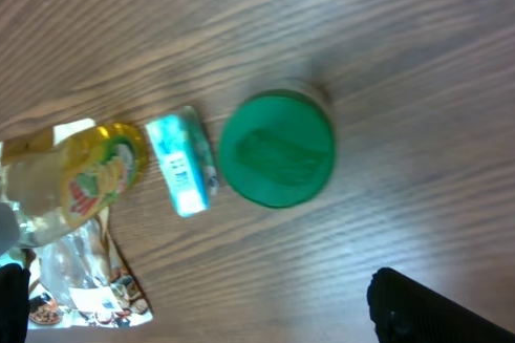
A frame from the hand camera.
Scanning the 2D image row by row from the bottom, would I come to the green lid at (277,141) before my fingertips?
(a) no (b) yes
(a)
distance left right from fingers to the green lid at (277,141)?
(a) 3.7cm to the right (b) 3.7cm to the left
(a)
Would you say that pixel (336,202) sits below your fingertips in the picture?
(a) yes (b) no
(b)
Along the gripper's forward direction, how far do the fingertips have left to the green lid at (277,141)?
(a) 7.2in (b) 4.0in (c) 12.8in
(b)
